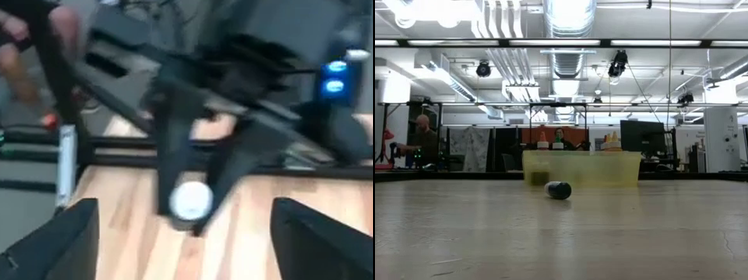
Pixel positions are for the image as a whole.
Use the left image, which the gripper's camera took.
Give me the direct distance from the surface at <252, 120> to the surface at <345, 277>. Use inches. Just the number.
7.0

Distance from camera: which is greater, the surface at <210, 234> or the surface at <215, 36>?
surface at <210, 234>

Measure how far the surface at <275, 279> and the surface at <210, 234> are from each other. Use inches. Just the number.
5.0

